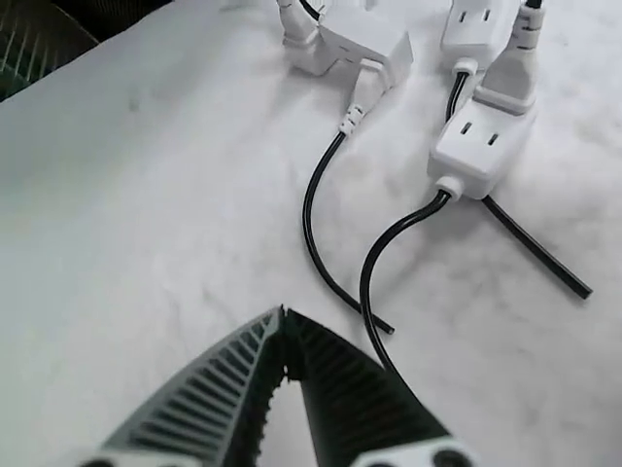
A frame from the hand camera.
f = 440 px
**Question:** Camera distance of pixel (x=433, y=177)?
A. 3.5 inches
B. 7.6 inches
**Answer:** B

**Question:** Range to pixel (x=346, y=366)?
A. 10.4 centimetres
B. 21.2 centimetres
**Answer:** A

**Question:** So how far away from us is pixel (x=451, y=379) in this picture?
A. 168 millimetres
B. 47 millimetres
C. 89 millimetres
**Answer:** A

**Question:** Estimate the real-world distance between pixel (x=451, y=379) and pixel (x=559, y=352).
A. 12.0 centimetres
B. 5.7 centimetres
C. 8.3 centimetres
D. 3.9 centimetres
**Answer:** D

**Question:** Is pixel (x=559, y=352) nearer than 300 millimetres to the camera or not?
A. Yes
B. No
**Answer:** A

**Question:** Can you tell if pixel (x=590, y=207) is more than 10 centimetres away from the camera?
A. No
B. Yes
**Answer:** B

